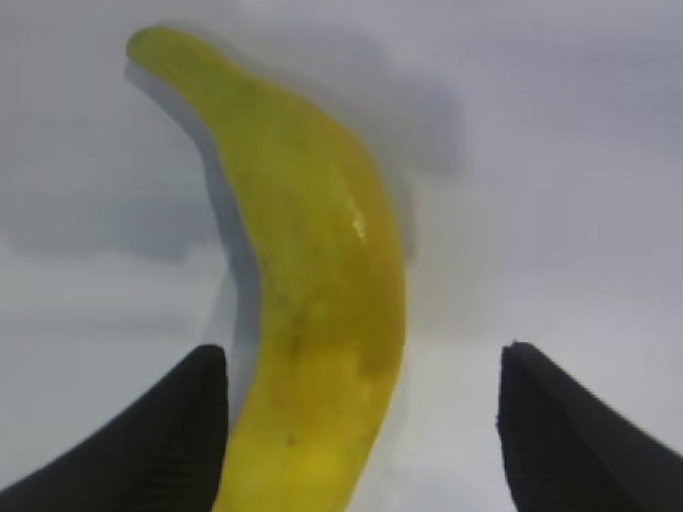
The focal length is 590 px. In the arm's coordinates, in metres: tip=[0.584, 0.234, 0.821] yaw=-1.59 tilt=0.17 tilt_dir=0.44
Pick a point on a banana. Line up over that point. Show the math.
Banana: pixel (319, 221)
Where the gripper would land: (366, 354)
Offset right in the image ≈ -0.011 m
Offset up in the image ≈ 0.030 m
Image right, in the arm's axes = (cos(yaw), sin(yaw)) = (cos(-1.59), sin(-1.59)) = (-0.019, -1.000)
Image up, in the arm's axes = (-sin(yaw), cos(yaw)) = (1.000, -0.019)
Move = offset right × image right + offset up × image up = -0.011 × (-0.019, -1.000) + 0.030 × (1.000, -0.019) = (0.030, 0.010) m
Target = tip + move = (0.584, 0.234) + (0.030, 0.010) = (0.614, 0.244) m
Distance to move = √(0.030² + 0.010²) = 0.032 m
Lined up before moving (within 0.02 m)? 0.032 ≥ 0.02, so no
